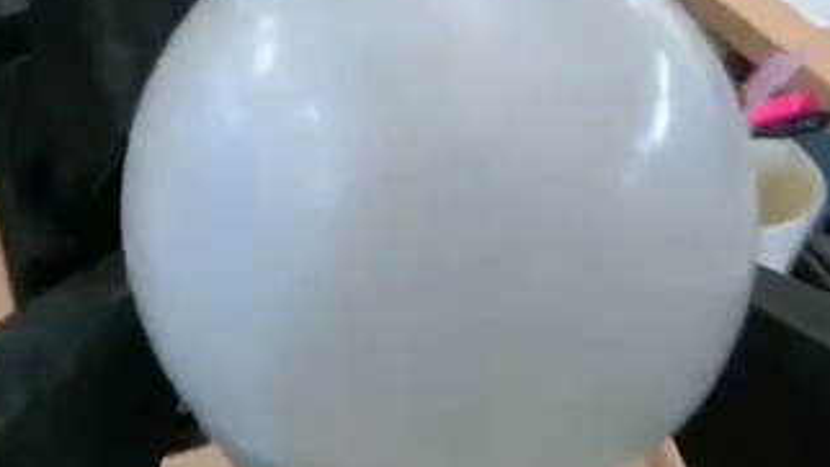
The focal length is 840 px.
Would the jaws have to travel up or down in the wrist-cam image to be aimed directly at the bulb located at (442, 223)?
Up
